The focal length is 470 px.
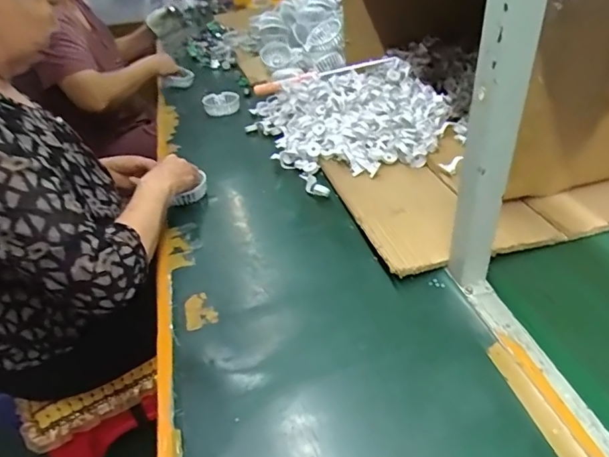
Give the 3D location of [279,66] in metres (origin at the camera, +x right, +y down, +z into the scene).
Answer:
(-0.071, -0.464, 1.347)

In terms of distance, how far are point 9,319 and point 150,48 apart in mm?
1034

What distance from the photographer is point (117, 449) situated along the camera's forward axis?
0.930 m

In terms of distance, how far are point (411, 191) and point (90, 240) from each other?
516 millimetres

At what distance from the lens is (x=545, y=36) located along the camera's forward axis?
58.2cm

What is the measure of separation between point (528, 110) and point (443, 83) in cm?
49.8

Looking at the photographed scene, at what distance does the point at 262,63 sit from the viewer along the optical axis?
4.611ft

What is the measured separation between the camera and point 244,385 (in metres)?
0.551

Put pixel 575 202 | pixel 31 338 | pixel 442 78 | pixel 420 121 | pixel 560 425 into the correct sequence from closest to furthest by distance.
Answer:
pixel 560 425 < pixel 31 338 < pixel 575 202 < pixel 420 121 < pixel 442 78

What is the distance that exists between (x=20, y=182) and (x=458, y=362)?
0.538 m

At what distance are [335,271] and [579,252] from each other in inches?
13.96

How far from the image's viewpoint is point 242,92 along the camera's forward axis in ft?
4.038

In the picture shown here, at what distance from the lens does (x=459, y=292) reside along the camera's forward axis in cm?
64.0

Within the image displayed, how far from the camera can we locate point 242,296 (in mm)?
666

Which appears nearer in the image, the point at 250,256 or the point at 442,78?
the point at 250,256

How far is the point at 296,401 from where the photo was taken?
0.524 m

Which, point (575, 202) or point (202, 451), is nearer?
point (202, 451)

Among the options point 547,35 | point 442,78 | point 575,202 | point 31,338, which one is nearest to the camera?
point 547,35

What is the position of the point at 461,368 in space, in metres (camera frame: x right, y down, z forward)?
(0.180, 0.161, 0.542)

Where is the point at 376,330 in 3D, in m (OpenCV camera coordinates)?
(0.093, 0.131, 0.607)

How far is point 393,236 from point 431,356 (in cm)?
21.5

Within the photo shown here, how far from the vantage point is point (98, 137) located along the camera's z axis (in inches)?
43.81
